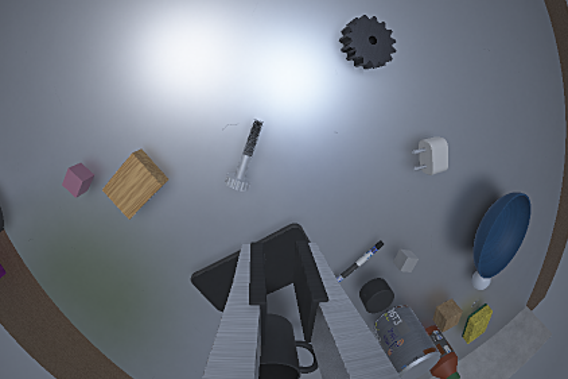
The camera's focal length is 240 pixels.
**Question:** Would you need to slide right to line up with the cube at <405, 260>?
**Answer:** Yes.

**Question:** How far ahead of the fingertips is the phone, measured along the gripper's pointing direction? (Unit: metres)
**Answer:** 0.132 m.

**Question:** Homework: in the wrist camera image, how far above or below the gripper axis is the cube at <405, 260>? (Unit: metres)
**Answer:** 0.098 m down.

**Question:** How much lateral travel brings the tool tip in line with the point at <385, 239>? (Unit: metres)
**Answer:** 0.150 m right.

